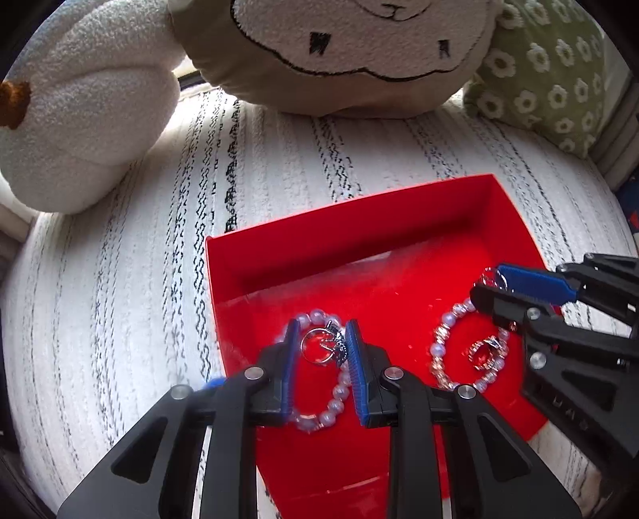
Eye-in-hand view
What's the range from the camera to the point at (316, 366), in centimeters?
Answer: 14.6 cm
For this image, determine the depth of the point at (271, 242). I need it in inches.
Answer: 5.4 in
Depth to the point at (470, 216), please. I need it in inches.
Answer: 6.9 in
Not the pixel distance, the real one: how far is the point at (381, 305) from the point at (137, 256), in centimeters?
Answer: 21.1 cm
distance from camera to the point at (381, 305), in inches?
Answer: 6.3 in
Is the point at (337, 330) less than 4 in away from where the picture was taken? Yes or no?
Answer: no
